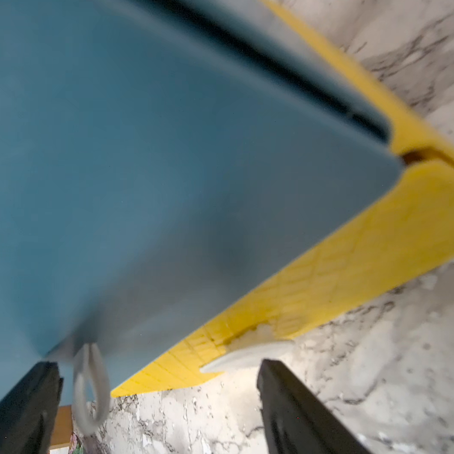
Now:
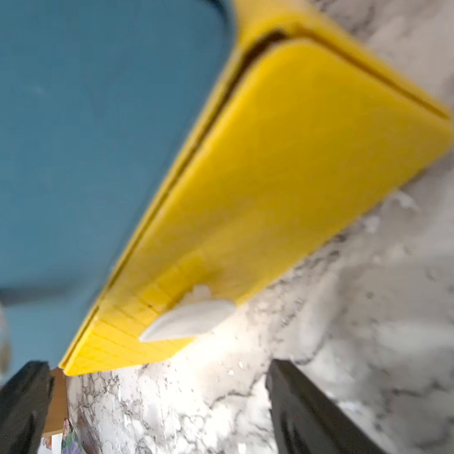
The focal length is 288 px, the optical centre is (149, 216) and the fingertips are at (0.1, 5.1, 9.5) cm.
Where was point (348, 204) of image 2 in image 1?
[415, 265]
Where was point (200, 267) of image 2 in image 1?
[274, 311]
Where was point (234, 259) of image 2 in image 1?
[303, 304]
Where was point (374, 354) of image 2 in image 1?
[430, 401]
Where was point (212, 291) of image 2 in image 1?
[273, 330]
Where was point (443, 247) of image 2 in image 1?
out of view
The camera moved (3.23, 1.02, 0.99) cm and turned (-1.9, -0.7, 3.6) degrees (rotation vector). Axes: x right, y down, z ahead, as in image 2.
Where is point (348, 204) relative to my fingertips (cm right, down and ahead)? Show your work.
Match in image 1: (415, 265)
Lens distortion: small
Corrected for the turn = (415, 265) rotated by (1.9, 0.7, -3.6) degrees = (423, 239)
Parallax in x = 423 − 348 = 75 px
Pixels from centre = 423 − 149 = 274 px
Depth = (focal length × move right − pixels from centre × move ahead) ÷ parallax = (288 × 3.23 − 274 × 0.99) ÷ 75 = (930.24 − 271.26) ÷ 75 = 658.98 ÷ 75 = 8.8 cm
Right of the camera = (x − centre x) × depth ÷ focal length = (348 − 149) × 8.8 ÷ 288 = 6.1 cm
Down from the camera = (y − centre y) × depth ÷ focal length = (204 − 216) × 8.8 ÷ 288 = -0.4 cm
From the fingertips = (right, down, depth) − fingertips = (6.1, -0.4, 8.8) − (0.1, 5.1, 9.5) = (6.0, -5.5, -0.7) cm
Between the fingers? no
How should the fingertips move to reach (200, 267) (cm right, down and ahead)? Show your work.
Match in image 1: (274, 311)
Lens distortion: small
Corrected for the turn = (274, 311) rotated by (1.9, 0.7, -3.6) degrees = (282, 293)
Parallax in x = 282 − 200 = 82 px
Pixels from centre = 282 − 149 = 133 px
Depth = (focal length × move right − pixels from centre × move ahead) ÷ parallax = (288 × 3.23 − 133 × 0.99) ÷ 82 = (930.24 − 131.67) ÷ 82 = 798.57 ÷ 82 = 9.7 cm
Right of the camera = (x − centre x) × depth ÷ focal length = (200 − 149) × 9.7 ÷ 288 = 1.7 cm
Down from the camera = (y − centre y) × depth ÷ focal length = (267 − 216) × 9.7 ÷ 288 = 1.7 cm
From the fingertips = (right, down, depth) − fingertips = (1.7, 1.7, 9.7) − (0.1, 5.1, 9.5) = (1.6, -3.4, 0.2) cm
Between the fingers? no
